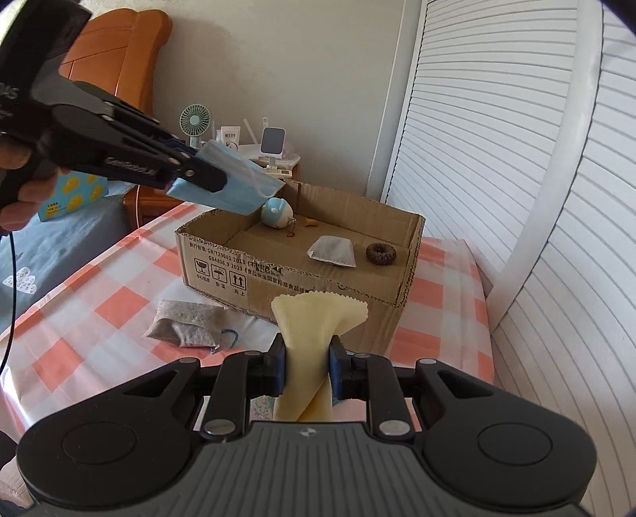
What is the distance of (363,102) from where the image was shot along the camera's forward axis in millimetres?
919

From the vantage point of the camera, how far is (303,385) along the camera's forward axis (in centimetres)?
12.1

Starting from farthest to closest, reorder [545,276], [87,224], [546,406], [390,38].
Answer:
[390,38] > [87,224] > [545,276] > [546,406]

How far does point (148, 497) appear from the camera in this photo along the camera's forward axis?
33mm

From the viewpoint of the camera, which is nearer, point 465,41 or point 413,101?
point 465,41

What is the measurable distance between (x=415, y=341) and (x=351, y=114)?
0.900m

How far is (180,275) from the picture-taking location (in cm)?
36.9

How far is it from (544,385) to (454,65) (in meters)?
0.726

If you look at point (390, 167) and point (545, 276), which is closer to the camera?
point (545, 276)

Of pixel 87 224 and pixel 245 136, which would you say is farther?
pixel 245 136

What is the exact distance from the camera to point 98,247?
612 mm

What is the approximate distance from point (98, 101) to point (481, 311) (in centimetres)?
49.1

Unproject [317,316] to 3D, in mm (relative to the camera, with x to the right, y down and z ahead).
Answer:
(4, 21, 143)

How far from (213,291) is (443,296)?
1.014ft

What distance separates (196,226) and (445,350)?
1.078 ft

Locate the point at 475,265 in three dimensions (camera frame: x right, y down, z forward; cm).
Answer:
(30.3, -1.3, 48.0)

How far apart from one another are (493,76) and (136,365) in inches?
29.20

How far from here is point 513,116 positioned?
376mm

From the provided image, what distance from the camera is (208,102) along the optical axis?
2.942 ft

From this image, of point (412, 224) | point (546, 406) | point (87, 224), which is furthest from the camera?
point (87, 224)

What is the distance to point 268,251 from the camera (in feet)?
1.340

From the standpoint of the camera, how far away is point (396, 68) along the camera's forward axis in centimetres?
82.3

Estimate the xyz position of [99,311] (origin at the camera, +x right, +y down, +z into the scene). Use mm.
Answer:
(-256, 47, 296)
